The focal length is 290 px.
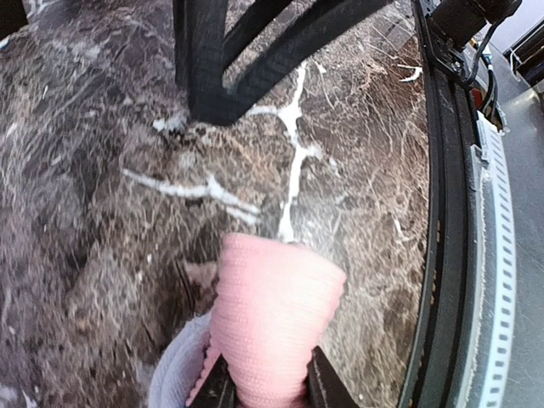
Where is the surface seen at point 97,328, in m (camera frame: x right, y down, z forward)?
(-0.071, 0.052, 0.102)

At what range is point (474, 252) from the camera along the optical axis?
181 mm

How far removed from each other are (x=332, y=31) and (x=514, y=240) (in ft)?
0.868

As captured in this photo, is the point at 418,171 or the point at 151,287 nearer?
the point at 151,287

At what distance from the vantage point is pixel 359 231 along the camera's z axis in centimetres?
15.6

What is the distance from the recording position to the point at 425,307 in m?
0.153

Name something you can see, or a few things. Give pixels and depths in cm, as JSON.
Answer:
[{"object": "pink sock", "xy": [274, 314], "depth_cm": 7.3}]

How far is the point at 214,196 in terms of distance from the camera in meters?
0.138

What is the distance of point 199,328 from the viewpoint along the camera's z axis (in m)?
0.114

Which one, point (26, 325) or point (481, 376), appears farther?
point (481, 376)

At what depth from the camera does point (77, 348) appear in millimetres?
96

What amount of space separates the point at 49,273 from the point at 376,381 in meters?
0.170

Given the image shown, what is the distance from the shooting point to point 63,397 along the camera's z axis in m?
0.086

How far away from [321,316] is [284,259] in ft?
0.065

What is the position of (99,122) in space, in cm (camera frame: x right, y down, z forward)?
(-8.7, -4.3, 13.2)

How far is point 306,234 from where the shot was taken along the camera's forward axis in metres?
0.146

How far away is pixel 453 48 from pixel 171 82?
1.118ft

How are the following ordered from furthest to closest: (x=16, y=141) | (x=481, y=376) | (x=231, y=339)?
(x=481, y=376)
(x=16, y=141)
(x=231, y=339)
